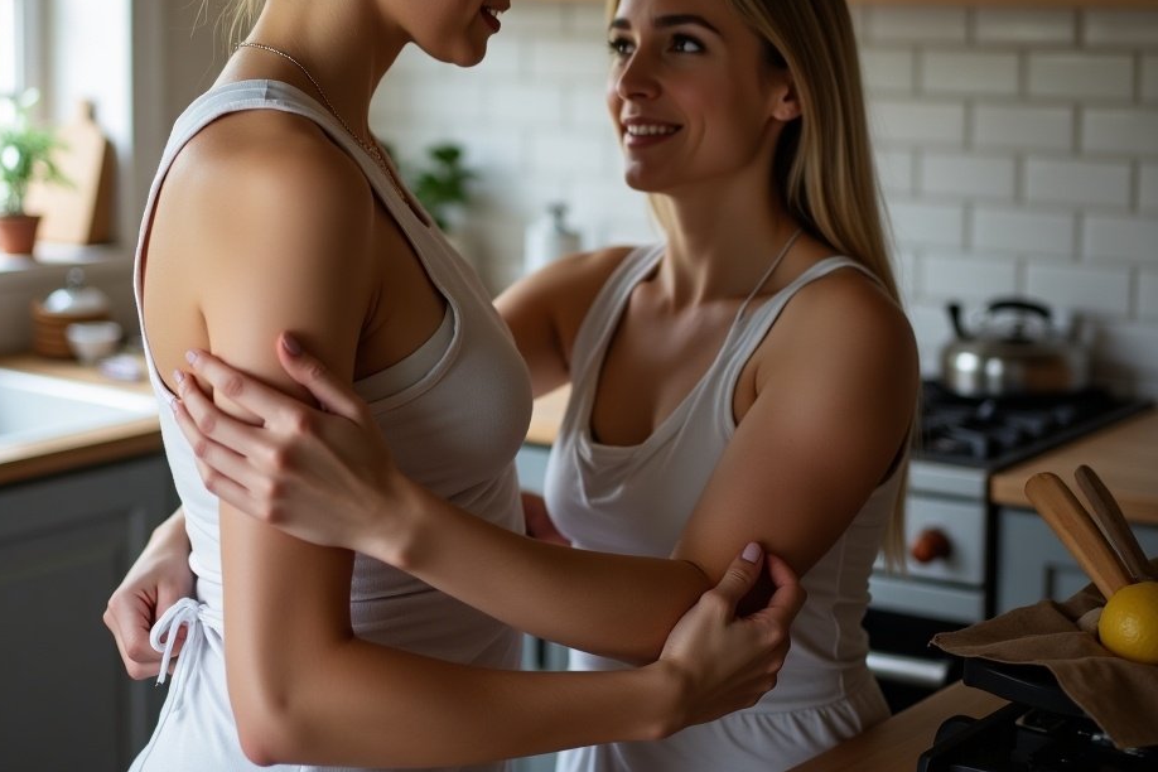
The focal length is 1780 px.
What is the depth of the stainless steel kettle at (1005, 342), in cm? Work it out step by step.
Opposite edges: (939, 358), (1088, 347)
Physical span: about 27.9 cm
Span in the image = sqrt((1088 - 939)^2 + (358 - 347)^2) = 149 px
Distance from the camera = focal length * physical span / span in the image = 1780 * 27.9 / 149 = 333.3 cm
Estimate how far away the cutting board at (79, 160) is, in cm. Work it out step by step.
Opposite edges: (84, 100), (80, 248)
Physical span: about 33.2 cm
Span in the image = sqrt((84 - 80)^2 + (248 - 100)^2) = 148 px
Distance from the camera = focal length * physical span / span in the image = 1780 * 33.2 / 148 = 399.3 cm
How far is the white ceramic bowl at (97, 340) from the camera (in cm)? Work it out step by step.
Opposite edges: (66, 337), (122, 337)
Physical span: about 11.7 cm
Span in the image = 122 - 66 = 56 px
Distance from the camera = focal length * physical span / span in the image = 1780 * 11.7 / 56 = 371.9 cm
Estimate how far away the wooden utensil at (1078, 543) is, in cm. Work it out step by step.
Opposite edges: (1033, 475), (1122, 588)
Physical span: about 12.4 cm
Span in the image = sqrt((1122 - 1033)^2 + (588 - 475)^2) = 144 px
Distance from the camera = focal length * physical span / span in the image = 1780 * 12.4 / 144 = 153.3 cm
